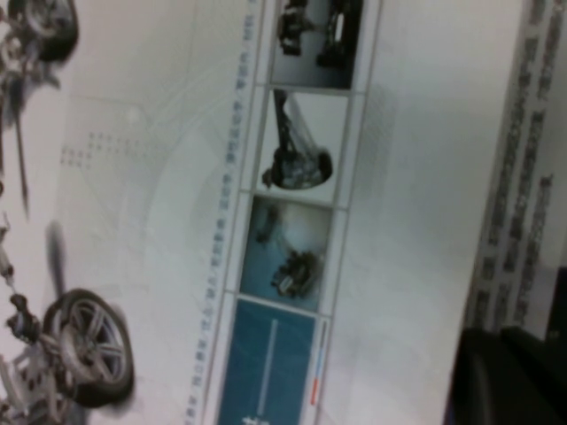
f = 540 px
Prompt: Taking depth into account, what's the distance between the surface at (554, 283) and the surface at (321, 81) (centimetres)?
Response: Roughly 7.1 centimeters in a straight line.

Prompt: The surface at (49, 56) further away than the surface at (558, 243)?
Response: yes

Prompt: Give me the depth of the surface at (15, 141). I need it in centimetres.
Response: It's 17.0 centimeters away.

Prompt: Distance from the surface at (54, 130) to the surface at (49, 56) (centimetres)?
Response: Approximately 2.2 centimeters.

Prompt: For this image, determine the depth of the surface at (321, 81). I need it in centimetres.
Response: Looks like 12.5 centimeters.

